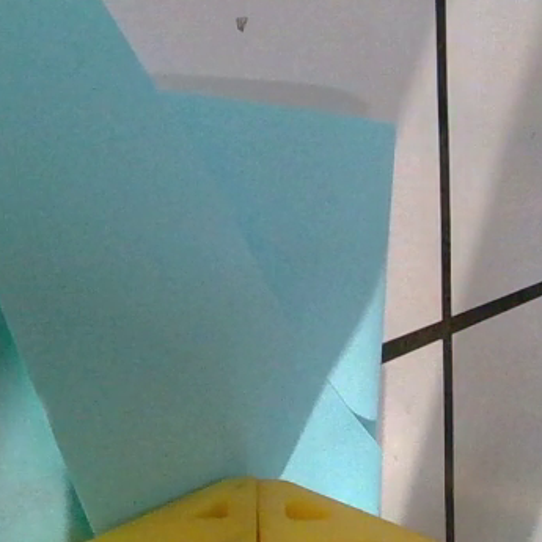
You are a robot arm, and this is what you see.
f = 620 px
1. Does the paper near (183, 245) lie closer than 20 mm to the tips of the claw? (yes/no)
no
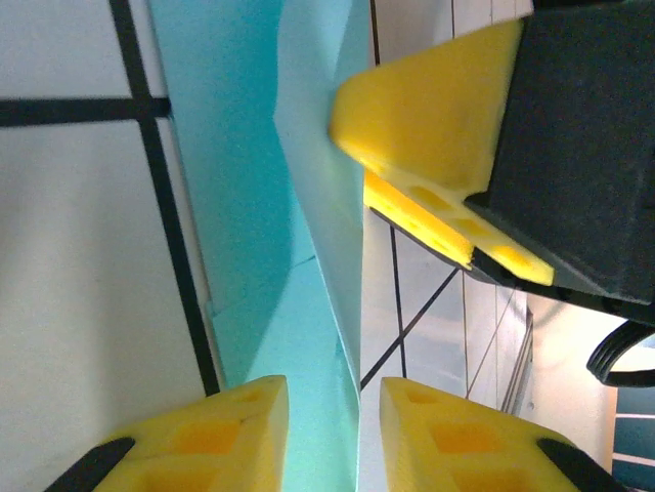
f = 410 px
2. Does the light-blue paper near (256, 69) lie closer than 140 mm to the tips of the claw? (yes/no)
yes
